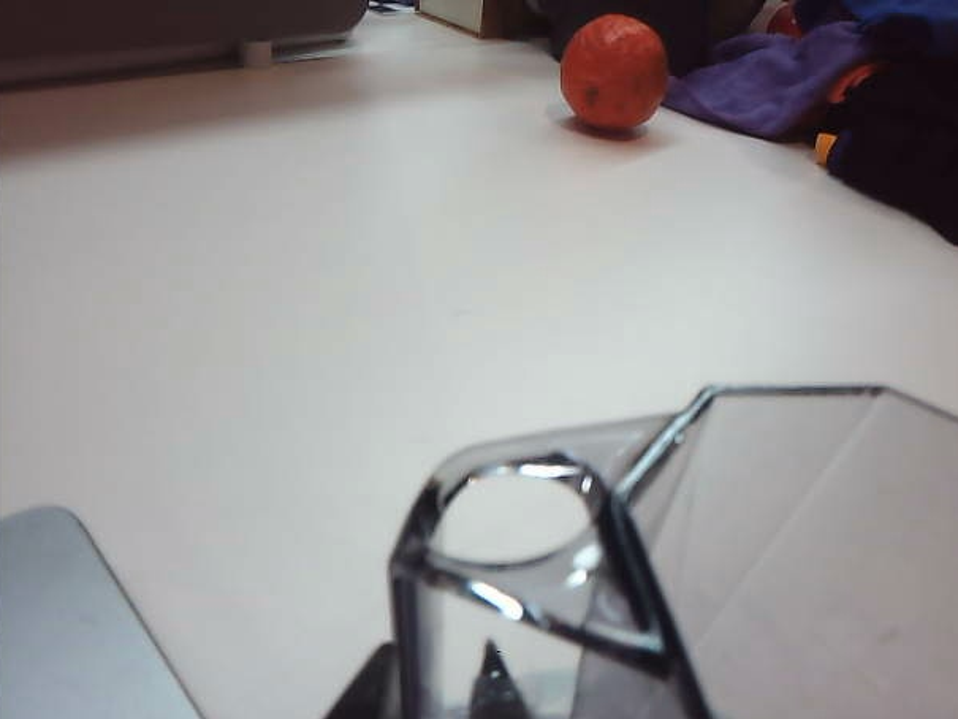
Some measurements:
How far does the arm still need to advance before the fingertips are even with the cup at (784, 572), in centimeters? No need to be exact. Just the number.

10

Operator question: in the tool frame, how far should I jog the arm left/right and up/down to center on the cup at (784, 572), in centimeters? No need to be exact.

9 to the right, 8 down

